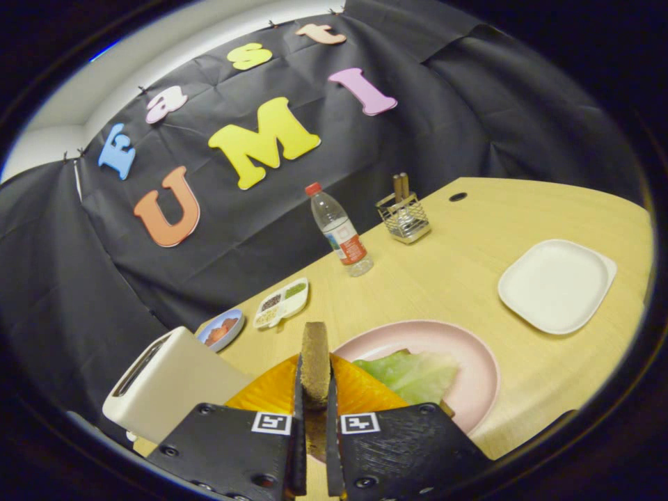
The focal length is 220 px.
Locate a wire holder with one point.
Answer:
[404, 218]

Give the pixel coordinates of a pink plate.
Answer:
(478, 369)

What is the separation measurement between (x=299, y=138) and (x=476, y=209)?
2.200 ft

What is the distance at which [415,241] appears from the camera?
0.49m

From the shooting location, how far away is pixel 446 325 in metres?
0.21

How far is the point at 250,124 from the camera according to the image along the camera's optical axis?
2.309 feet

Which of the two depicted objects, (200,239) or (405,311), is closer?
(405,311)

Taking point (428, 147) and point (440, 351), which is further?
point (428, 147)

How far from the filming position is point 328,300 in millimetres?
452

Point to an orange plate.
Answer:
(268, 390)

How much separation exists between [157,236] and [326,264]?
740 mm

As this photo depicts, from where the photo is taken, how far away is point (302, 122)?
730 mm

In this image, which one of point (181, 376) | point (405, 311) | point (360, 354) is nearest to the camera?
point (181, 376)

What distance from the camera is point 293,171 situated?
782 mm

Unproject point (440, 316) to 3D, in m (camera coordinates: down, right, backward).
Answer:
(0.100, 0.142, -0.260)

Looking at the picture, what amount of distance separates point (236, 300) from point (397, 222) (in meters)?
0.73

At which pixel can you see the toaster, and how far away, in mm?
[171,383], 145 mm

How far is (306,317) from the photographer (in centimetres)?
43.3

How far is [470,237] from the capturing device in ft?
1.25

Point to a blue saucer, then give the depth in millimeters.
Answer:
(220, 328), 538 millimeters

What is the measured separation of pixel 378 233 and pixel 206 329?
25.37 inches

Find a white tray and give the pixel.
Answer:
(557, 285)

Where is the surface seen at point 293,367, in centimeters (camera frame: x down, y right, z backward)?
(7.9, -2.3, -11.4)
